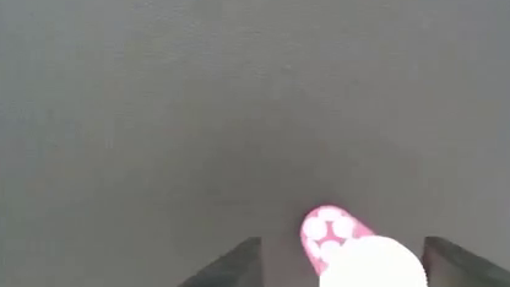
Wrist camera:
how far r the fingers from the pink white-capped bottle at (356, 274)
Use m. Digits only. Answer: 0.010
